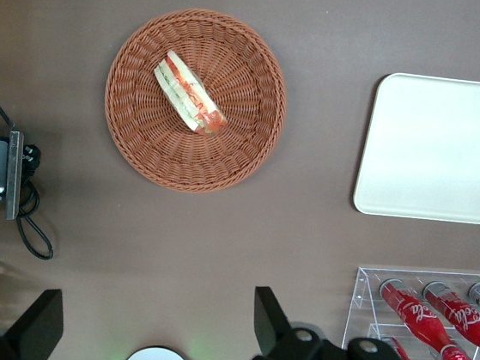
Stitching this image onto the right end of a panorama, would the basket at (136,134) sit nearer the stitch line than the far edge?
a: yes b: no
a
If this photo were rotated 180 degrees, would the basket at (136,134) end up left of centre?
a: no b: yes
a
